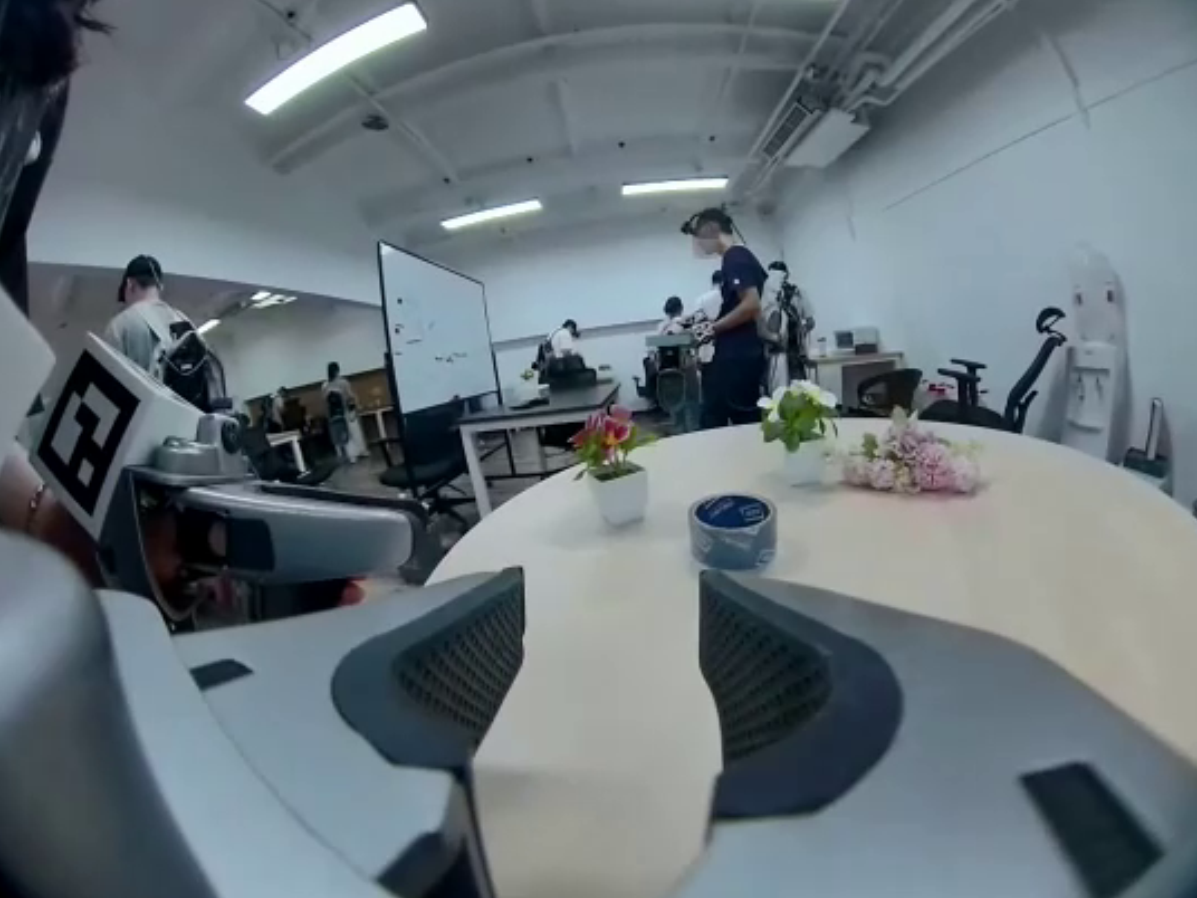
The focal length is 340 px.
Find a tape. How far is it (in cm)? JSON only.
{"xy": [733, 532], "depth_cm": 30.0}
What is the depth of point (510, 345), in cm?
486.9
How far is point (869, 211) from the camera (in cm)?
270.3
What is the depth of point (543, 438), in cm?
261.3
